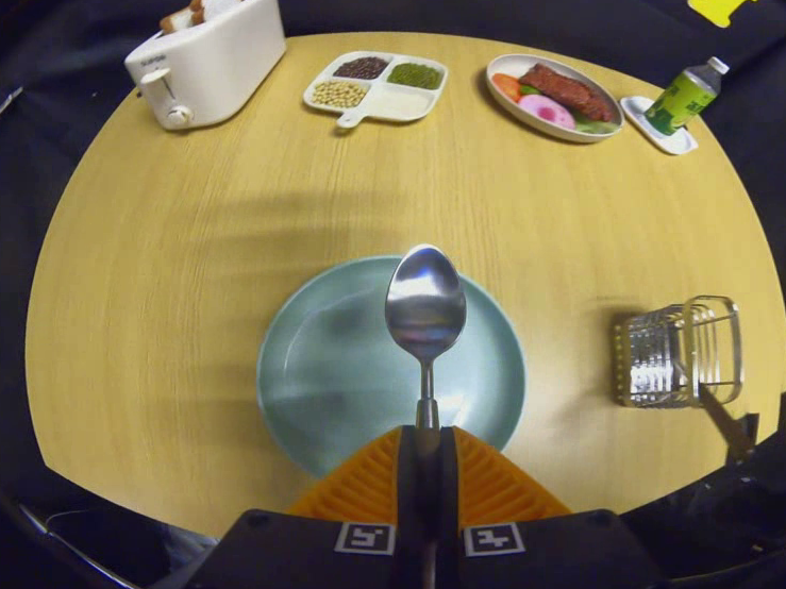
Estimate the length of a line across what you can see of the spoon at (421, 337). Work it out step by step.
True size ≈ 2.9 cm
Opposite edges: (393, 337), (457, 337)
Apparent size = 457 − 393 = 64 px
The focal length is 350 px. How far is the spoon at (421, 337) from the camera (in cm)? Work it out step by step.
Depth = focal length × true size ÷ apparent size = 350 × 2.9 ÷ 64 = 15.9 cm
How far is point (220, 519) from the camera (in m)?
0.204
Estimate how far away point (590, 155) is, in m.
0.379
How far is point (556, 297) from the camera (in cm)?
30.8
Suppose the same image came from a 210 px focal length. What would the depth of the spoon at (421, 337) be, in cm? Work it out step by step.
Depth = focal length × true size ÷ apparent size = 210 × 2.9 ÷ 64 = 9.5 cm
